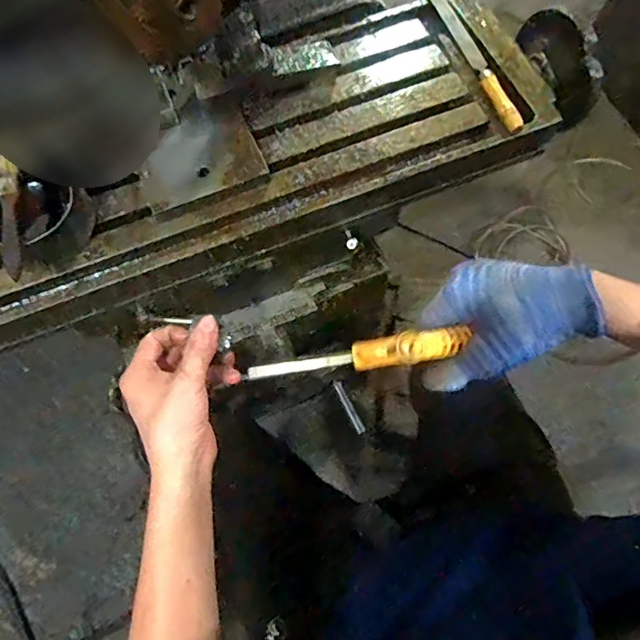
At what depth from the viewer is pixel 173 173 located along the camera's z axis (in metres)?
0.524

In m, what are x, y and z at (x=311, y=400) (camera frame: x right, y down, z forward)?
(-0.013, 0.109, 0.683)

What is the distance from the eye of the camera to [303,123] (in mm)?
563

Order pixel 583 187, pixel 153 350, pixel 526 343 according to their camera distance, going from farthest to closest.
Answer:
pixel 583 187
pixel 153 350
pixel 526 343

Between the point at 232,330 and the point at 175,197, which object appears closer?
the point at 175,197

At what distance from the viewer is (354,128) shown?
0.568 m

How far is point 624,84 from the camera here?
162.2cm

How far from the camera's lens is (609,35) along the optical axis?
1.558 metres

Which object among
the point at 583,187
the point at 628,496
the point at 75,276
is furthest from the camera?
the point at 583,187

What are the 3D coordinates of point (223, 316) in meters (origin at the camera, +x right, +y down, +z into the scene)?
(-0.128, -0.005, 0.655)

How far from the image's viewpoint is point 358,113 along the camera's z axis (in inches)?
22.60

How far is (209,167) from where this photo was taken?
0.530 m

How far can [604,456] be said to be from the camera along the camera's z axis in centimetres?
130.1

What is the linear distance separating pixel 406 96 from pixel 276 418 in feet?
1.422

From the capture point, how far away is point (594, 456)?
131.2 cm

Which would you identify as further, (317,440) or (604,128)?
(604,128)

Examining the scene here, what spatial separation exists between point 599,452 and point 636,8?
49.26 inches

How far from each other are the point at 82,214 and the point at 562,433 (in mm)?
1274

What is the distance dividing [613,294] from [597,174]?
1.377 meters

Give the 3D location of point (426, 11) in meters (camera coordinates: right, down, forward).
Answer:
(0.135, -0.392, 0.630)

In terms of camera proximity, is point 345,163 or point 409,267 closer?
point 345,163

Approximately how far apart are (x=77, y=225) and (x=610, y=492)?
1348 millimetres

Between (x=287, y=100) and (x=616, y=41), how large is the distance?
59.18 inches
